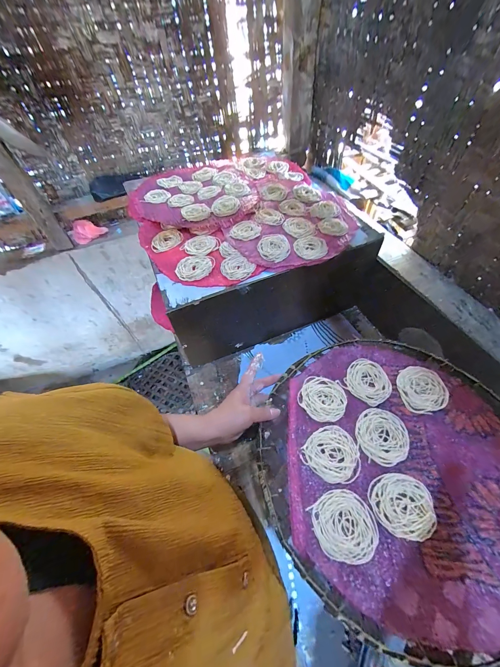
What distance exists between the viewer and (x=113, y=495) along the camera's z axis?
205 mm

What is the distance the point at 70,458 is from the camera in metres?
0.204

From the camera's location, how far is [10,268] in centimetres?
98.2

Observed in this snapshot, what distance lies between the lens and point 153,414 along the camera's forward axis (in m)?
0.299

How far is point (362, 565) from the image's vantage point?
0.991 feet

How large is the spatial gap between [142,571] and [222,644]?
0.293 ft

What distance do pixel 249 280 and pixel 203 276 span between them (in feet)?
0.328

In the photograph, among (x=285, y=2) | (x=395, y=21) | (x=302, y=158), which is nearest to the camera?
(x=395, y=21)

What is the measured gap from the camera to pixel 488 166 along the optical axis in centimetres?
54.1

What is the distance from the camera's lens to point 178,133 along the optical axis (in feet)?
3.347

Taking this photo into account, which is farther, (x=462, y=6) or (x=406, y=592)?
(x=462, y=6)

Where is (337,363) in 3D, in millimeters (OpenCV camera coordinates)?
(154, 52, 462)

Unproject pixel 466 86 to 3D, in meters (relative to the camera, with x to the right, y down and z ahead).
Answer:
(0.440, -0.503, 0.533)

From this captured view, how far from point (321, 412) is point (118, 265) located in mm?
1050

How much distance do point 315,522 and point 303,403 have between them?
0.154 metres

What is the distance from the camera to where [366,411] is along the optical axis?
40.8cm

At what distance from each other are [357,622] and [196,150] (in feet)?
4.413

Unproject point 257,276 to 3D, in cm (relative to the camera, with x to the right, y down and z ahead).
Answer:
(1.6, -12.0, 55.4)

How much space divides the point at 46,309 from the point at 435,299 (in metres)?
1.452

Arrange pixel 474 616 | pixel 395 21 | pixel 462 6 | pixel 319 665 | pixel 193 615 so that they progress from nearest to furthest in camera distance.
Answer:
pixel 193 615 < pixel 474 616 < pixel 319 665 < pixel 462 6 < pixel 395 21

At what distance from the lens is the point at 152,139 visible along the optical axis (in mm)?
978

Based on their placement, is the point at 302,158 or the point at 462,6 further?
the point at 302,158

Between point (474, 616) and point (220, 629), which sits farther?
point (474, 616)
